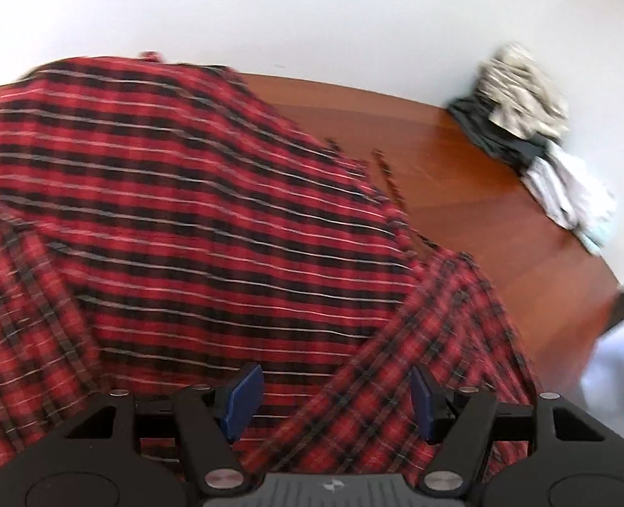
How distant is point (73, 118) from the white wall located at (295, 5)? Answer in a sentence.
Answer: Measured in 3D, the distance from the white wall located at (295, 5) to point (73, 118) is 432mm.
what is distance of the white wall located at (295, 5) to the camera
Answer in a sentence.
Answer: Relative to the camera, the white wall located at (295, 5) sits at a depth of 511mm.
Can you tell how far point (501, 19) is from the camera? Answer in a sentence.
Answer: Measured from the camera, point (501, 19) is 690mm away.
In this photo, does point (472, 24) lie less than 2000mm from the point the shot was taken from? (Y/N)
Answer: Y
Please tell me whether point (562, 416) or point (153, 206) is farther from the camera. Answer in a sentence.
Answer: Out of point (562, 416) and point (153, 206), the one further from the camera is point (153, 206).
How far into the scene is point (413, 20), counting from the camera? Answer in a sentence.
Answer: The z-distance from the camera to point (413, 20) is 626mm.
